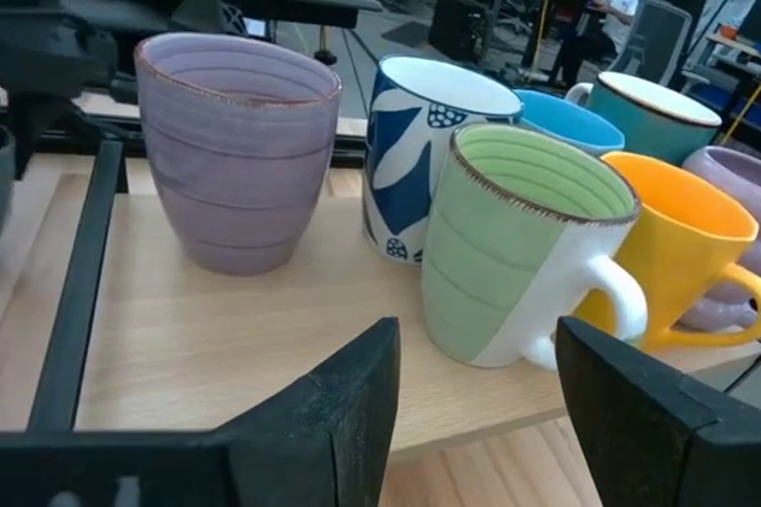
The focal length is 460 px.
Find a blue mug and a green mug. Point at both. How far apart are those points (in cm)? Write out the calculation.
Blue mug: pixel (554, 116), depth ≈ 33.4 cm
Green mug: pixel (668, 125), depth ≈ 30.6 cm
Offset in the image plane ≈ 7.0 cm
Depth offset = 33.4 - 30.6 = 2.8 cm
Total distance = sqrt(offset in the image plane^2 + depth offset^2) = sqrt(7.0^2 + 2.8^2) = 7.5 cm
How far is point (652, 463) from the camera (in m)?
0.067
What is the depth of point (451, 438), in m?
0.206
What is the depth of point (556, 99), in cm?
33.1
